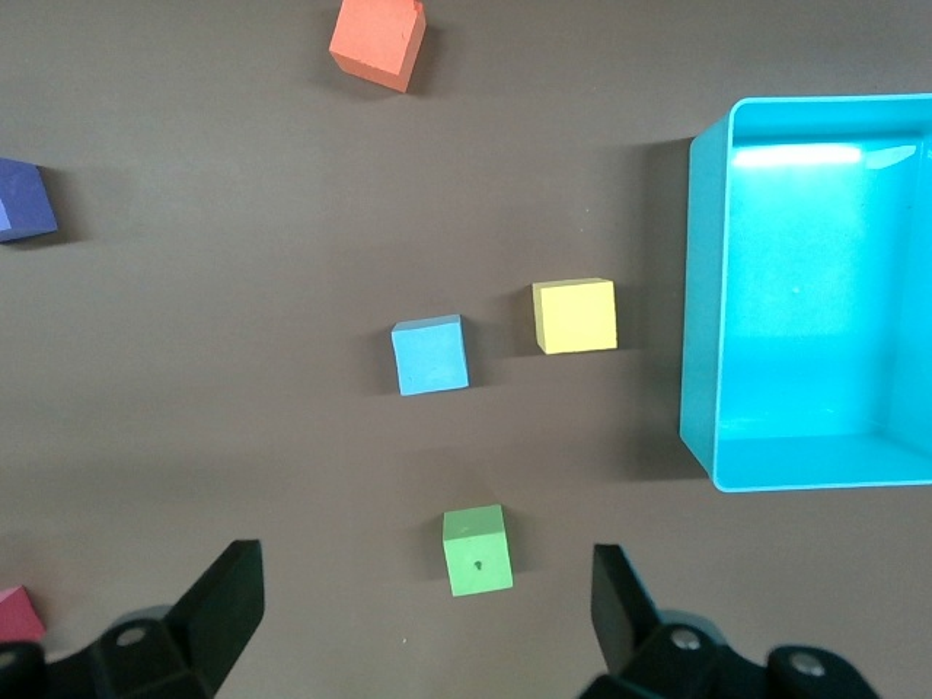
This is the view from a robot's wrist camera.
Compared with the blue block located at (428, 345), which side edge of the frame is the yellow cube located at (574, 309) closer to, right or left? Answer: right
If the arm must approach the blue block located at (428, 345) from the side without crossing over the yellow cube located at (574, 309) in the image, should it come from the right or left? Answer: left
